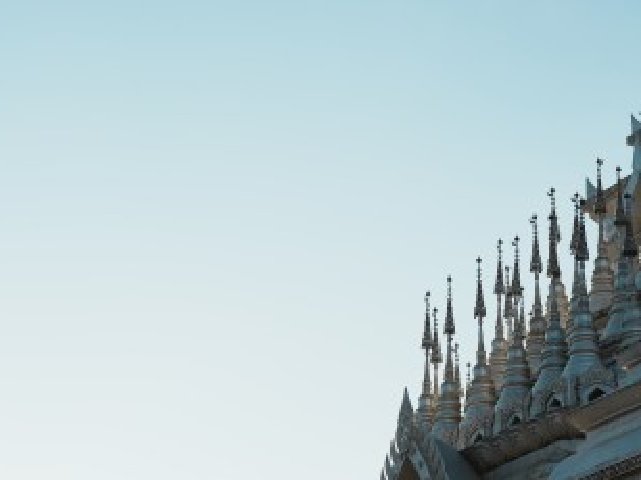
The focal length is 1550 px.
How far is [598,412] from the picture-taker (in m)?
16.3

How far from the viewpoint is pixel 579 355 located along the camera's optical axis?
1543 inches

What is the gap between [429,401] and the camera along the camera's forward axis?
4604 centimetres

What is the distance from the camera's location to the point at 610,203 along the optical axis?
47920mm

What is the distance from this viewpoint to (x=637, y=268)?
42360 mm

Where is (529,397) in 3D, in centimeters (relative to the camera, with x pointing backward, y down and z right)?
(-4023, 412, 544)

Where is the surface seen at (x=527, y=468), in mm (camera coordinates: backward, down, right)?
(-38522, 5708, 5154)

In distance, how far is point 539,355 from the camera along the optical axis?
139 ft

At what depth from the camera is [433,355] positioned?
155ft

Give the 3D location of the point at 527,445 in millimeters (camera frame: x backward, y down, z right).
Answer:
(-38565, 5144, 5161)

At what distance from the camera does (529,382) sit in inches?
1641

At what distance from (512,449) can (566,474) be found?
23.9 m

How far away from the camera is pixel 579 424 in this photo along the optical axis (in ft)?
54.0
